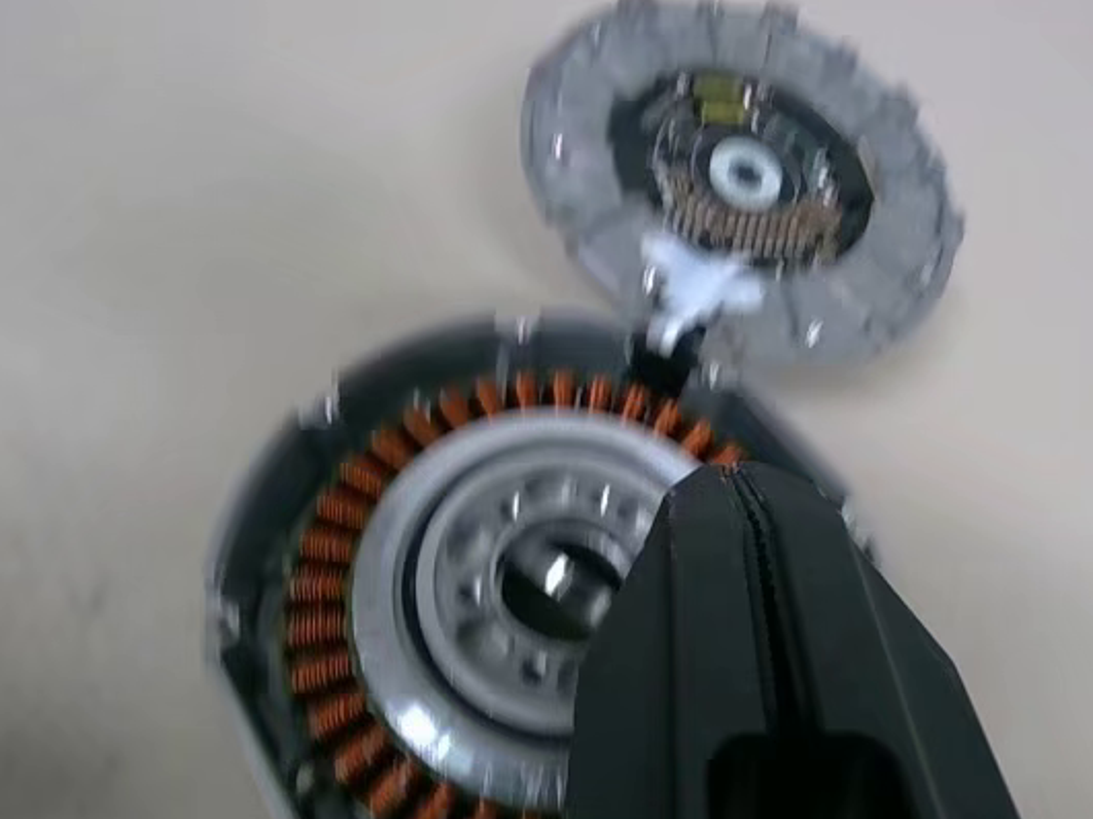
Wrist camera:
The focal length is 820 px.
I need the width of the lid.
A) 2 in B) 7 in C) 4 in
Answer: C) 4 in
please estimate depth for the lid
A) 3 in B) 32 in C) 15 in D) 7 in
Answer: D) 7 in
